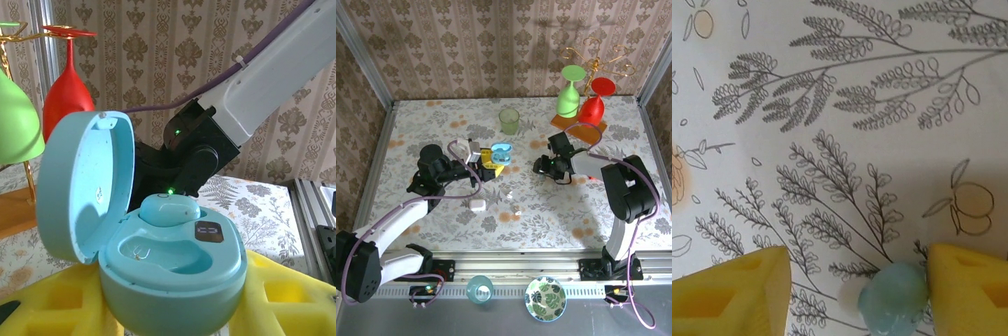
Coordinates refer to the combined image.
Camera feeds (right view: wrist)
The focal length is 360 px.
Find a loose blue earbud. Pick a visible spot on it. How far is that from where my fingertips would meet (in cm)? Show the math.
Where the fingertips would meet: pixel (859, 262), depth ≈ 9.3 cm
Loose blue earbud: pixel (894, 299), depth ≈ 9.2 cm
Forward = object depth − fingertip depth = 9.2 − 9.3 = -0.1 cm
Right of the fingertips ≈ 0.9 cm
Down from the fingertips ≈ 0.9 cm
Distance = √(forward² + right² + down²) = √((-0.1)² + 0.9² + 0.9²) = 1.3 cm
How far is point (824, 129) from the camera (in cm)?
10.3
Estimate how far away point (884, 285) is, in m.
0.094
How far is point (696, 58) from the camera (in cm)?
12.3
